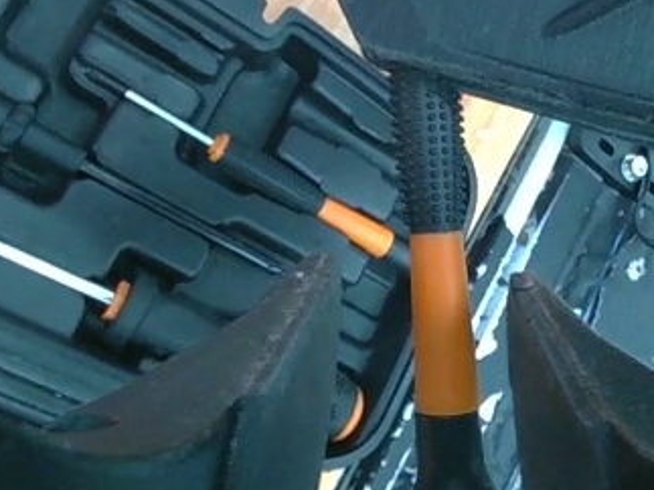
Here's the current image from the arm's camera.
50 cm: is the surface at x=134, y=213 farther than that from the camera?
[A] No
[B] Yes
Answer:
A
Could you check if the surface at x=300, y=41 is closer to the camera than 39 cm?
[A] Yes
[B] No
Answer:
A
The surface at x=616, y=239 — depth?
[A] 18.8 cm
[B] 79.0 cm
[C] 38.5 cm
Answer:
C
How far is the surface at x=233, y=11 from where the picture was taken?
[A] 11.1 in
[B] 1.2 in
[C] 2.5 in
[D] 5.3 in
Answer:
A
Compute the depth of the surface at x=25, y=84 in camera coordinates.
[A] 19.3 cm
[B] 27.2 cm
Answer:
B
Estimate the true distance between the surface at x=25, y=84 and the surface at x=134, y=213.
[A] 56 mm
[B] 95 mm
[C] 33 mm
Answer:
A
